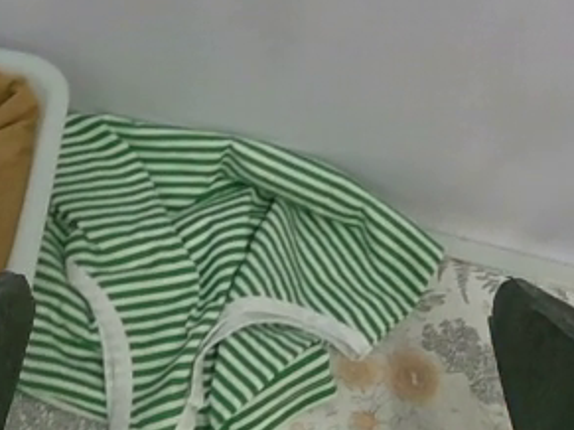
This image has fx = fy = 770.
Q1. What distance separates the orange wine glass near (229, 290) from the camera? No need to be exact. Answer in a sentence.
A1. I can't spot any orange wine glass.

